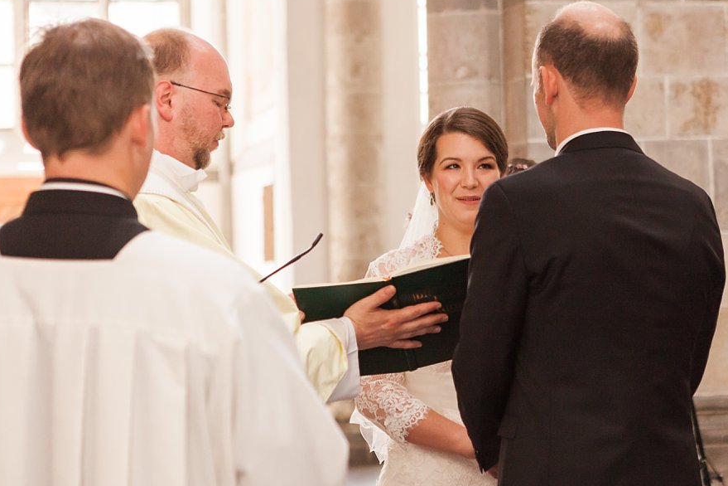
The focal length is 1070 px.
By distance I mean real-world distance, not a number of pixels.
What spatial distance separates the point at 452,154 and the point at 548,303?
3.75ft

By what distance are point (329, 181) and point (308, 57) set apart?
3.62 ft

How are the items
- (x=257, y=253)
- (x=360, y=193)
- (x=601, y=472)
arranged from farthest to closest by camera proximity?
(x=257, y=253) > (x=360, y=193) > (x=601, y=472)

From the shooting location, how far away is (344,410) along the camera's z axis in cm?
901

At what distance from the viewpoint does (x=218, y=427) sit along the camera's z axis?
1.78 metres

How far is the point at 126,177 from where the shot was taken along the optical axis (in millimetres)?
1838

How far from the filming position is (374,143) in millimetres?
9286

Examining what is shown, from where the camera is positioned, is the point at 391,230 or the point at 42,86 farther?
the point at 391,230

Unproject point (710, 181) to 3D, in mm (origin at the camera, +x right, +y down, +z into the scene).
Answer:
(1725, -308, 5293)

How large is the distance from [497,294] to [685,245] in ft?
1.49

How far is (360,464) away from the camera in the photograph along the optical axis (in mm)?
8842

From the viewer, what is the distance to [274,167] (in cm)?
1160

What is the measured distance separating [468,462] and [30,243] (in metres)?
1.91

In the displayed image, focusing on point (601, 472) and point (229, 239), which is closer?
point (601, 472)

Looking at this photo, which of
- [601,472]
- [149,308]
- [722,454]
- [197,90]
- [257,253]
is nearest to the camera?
[149,308]

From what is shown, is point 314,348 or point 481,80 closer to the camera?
point 314,348

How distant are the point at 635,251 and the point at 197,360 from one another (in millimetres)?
1137

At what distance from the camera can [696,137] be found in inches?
209

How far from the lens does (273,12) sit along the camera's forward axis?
33.8 ft

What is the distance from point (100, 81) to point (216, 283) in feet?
1.29

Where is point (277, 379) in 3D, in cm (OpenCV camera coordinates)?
(-15, 23, 179)

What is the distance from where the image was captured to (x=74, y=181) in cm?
181

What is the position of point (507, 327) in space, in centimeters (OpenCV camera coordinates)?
(33, 20, 248)
